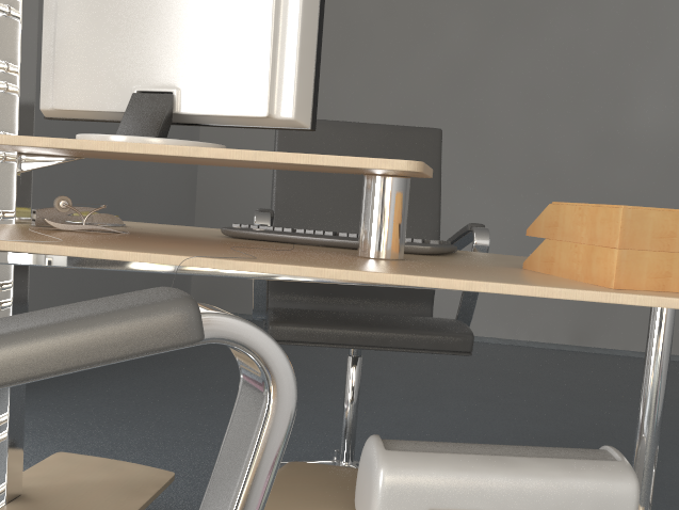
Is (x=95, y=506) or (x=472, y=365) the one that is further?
(x=472, y=365)

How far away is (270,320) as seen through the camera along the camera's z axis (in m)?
2.19

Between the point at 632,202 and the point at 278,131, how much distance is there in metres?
3.53

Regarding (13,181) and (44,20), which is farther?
(13,181)

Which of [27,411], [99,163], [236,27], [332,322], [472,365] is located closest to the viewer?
[236,27]

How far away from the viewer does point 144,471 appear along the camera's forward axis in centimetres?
225

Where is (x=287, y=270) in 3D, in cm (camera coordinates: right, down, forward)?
(-7, 2, 135)

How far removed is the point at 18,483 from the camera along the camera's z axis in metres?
2.00

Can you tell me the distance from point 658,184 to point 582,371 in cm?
135

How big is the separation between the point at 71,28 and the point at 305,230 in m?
0.60

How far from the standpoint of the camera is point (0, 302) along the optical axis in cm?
192

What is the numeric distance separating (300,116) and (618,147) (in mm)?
4548

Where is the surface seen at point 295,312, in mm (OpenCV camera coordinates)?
(-106, 138, 2274)

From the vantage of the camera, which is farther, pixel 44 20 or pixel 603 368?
pixel 603 368

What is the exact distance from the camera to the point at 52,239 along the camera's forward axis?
59.1 inches

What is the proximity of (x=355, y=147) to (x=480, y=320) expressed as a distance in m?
3.30

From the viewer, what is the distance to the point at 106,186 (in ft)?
15.0

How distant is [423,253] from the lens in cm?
181

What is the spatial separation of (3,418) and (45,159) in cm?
55

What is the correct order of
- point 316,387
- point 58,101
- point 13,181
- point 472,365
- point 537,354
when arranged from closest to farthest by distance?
point 58,101
point 13,181
point 316,387
point 472,365
point 537,354

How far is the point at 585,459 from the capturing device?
5.15 feet

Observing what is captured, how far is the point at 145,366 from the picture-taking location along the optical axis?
4.24 meters

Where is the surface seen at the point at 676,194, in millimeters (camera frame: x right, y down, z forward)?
(1967, -347, 5666)
